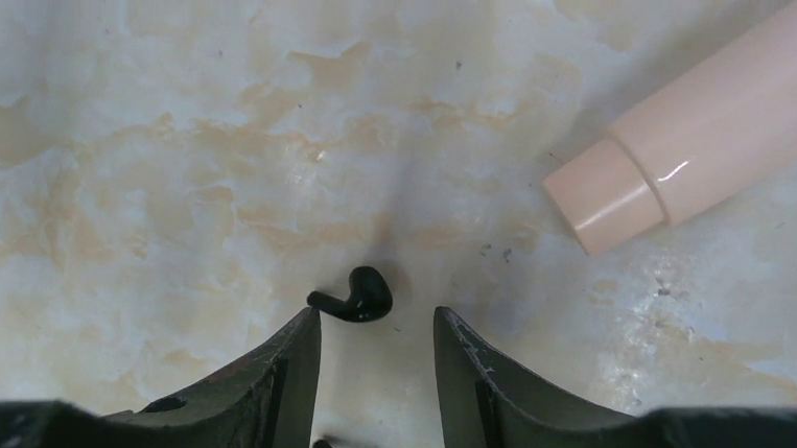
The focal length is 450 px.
Input: Are you pointing at the peach plastic tube at pixel (699, 136) closely enough that the miss is under 4 cm? Yes or no?
Output: no
Input: What's the z-distance of the peach plastic tube at pixel (699, 136) from the camera in cm? Answer in a sentence.
Output: Relative to the camera, the peach plastic tube at pixel (699, 136) sits at a depth of 10.1 cm.
